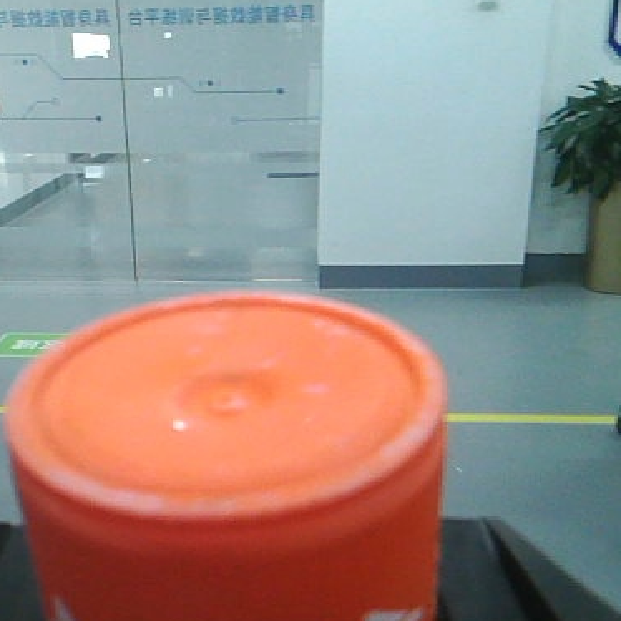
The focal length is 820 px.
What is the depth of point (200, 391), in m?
0.08
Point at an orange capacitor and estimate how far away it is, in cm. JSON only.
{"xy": [231, 530], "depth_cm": 6.8}
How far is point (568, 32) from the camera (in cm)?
358.3
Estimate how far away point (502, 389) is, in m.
2.75
